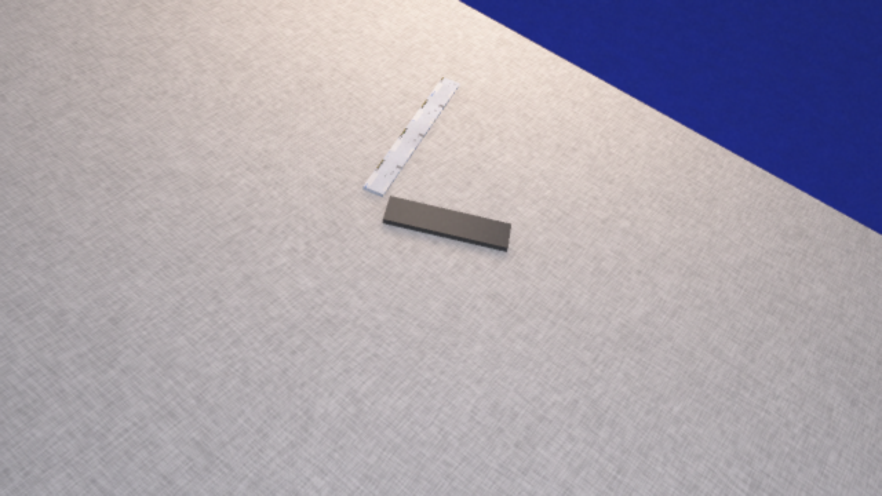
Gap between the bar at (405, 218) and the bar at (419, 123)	7 mm
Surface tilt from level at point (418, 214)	0°
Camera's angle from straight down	41°
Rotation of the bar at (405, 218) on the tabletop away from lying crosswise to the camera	10°
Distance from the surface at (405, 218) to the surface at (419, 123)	144 mm
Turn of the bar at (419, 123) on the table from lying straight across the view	68°
